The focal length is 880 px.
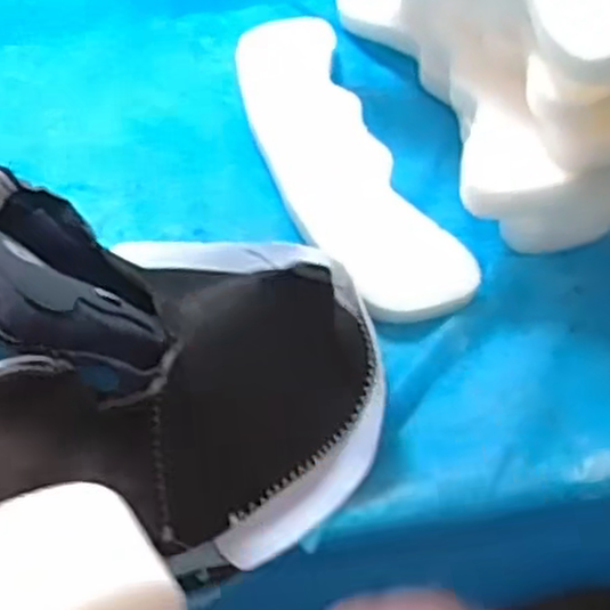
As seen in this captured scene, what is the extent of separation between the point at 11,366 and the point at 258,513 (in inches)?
6.41

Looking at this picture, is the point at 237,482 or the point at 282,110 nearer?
the point at 237,482

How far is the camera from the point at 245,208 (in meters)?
0.549

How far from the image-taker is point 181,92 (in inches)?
23.83

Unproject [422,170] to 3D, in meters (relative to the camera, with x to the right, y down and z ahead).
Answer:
(0.072, -0.084, 0.572)

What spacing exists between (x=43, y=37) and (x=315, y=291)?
1.130ft

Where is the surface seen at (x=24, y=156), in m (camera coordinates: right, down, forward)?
(-0.182, -0.096, 0.551)

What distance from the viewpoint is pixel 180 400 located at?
390 millimetres

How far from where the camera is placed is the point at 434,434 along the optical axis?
0.456 metres

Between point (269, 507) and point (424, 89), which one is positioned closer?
point (269, 507)

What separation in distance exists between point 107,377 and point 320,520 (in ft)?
0.494

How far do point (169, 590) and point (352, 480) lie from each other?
9.82 inches

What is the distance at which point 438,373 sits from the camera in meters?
0.480

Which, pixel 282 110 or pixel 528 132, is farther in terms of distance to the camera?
pixel 282 110

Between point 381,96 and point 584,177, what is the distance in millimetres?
174

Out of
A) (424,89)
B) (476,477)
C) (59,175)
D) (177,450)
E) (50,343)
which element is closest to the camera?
(50,343)

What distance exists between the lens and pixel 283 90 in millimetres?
584

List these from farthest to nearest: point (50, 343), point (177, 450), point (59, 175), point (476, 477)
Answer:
point (59, 175) > point (476, 477) > point (177, 450) > point (50, 343)

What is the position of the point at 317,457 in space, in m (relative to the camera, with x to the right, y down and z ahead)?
(0.005, 0.076, 0.438)

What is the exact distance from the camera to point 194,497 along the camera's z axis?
39.8 centimetres

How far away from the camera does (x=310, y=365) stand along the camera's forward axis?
0.437 m

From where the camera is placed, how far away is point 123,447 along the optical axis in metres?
0.357

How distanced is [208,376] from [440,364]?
142 millimetres
